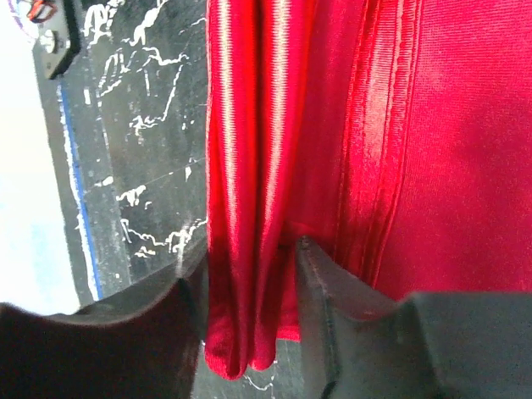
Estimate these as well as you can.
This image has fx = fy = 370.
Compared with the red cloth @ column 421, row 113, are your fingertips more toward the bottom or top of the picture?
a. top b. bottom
b
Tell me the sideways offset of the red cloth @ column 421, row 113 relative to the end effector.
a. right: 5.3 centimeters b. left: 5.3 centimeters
a
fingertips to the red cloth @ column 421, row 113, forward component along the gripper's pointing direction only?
0.8 centimeters.
